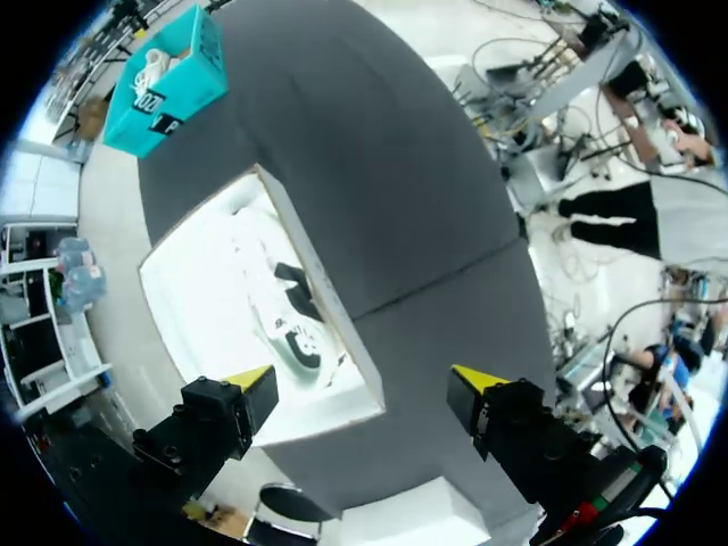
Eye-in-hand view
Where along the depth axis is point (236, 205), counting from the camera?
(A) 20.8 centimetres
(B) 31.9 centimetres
B
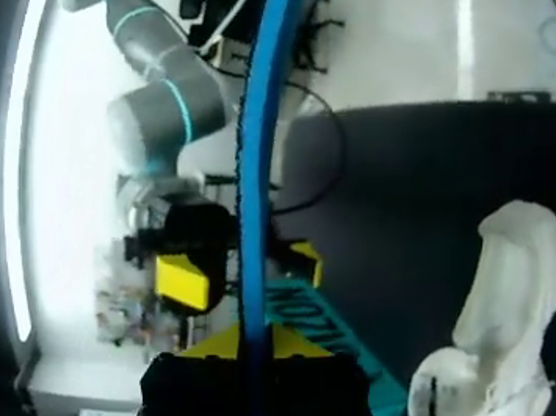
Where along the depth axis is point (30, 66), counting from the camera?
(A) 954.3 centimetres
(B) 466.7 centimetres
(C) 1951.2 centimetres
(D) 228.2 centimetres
D
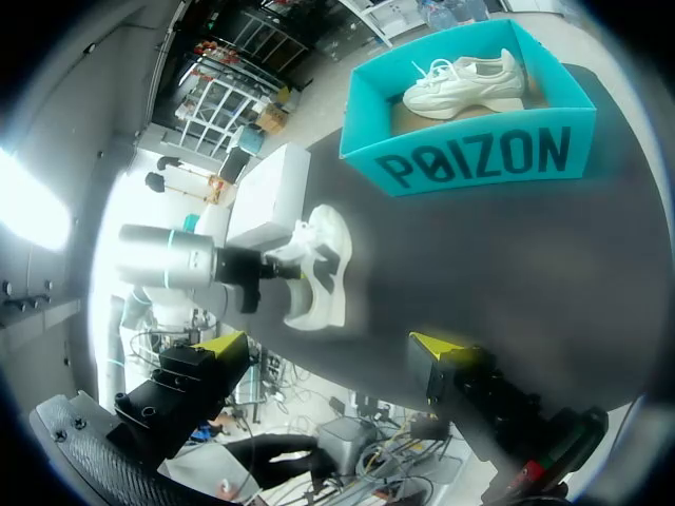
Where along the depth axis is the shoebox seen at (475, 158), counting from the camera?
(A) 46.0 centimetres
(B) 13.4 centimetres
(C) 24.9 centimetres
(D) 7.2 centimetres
C
